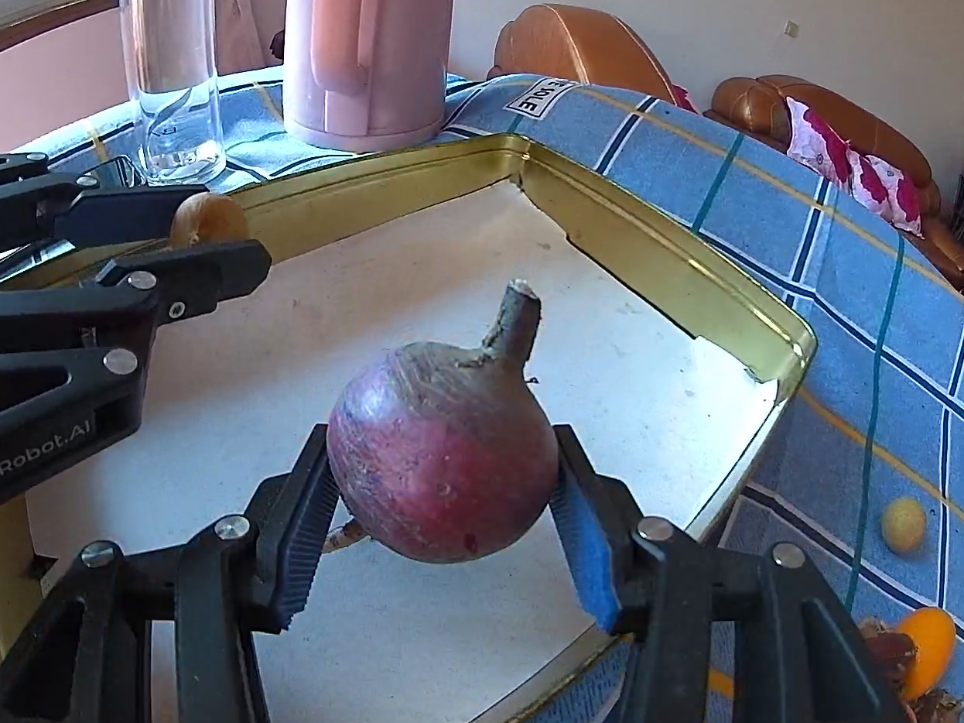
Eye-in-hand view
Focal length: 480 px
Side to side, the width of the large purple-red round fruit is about 4.4 cm.
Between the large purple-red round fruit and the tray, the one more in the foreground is the large purple-red round fruit.
